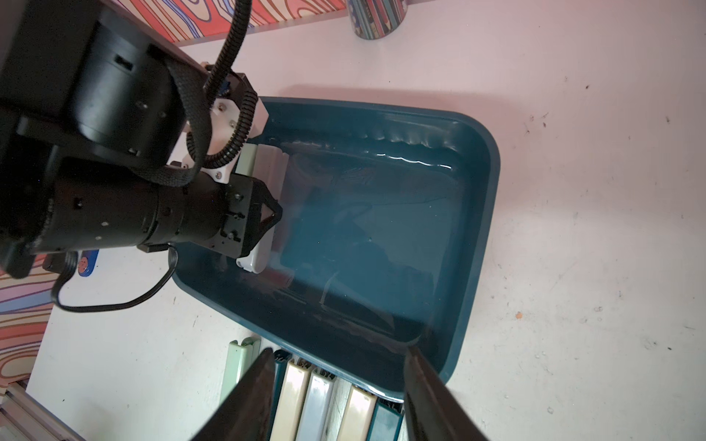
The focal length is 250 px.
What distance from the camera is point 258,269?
11.74 inches

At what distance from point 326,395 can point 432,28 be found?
0.455 m

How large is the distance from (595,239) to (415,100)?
0.787ft

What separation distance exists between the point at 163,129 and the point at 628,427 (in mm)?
405

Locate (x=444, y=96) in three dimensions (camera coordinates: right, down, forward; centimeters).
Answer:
(13.1, -14.8, 31.7)

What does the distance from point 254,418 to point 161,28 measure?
2.449 ft

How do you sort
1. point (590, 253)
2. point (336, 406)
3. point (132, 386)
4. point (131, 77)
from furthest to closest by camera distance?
point (132, 386)
point (336, 406)
point (590, 253)
point (131, 77)

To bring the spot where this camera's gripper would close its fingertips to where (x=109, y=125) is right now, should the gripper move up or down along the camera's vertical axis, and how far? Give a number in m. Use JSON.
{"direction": "up", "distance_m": 0.094}

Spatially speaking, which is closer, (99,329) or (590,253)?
(590,253)

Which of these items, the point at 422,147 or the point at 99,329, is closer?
the point at 422,147

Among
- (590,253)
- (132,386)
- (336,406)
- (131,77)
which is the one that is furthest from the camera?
(132,386)

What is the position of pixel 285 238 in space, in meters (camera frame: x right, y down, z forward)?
(-0.080, 0.024, 0.346)

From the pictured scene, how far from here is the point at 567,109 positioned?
269 mm

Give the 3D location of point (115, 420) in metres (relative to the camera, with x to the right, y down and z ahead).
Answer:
(-0.349, 0.288, 0.380)

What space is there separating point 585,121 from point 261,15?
20.81 inches

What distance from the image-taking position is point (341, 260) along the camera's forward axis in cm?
31.5

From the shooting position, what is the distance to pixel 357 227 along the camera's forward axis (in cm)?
31.7

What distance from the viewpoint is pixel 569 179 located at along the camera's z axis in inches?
10.05

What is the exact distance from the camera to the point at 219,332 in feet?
1.157

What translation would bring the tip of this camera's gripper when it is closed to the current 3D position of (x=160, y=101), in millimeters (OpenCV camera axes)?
(-97, -109, 36)

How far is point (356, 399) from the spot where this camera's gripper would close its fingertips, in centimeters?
19.6

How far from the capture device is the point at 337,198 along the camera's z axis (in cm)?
33.3

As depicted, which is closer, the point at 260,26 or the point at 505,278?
the point at 505,278

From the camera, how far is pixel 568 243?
245 millimetres

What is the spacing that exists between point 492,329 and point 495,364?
30mm

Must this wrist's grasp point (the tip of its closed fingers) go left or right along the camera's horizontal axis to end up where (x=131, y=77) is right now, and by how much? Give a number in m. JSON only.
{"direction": "left", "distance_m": 0.102}

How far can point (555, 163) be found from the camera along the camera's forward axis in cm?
26.2
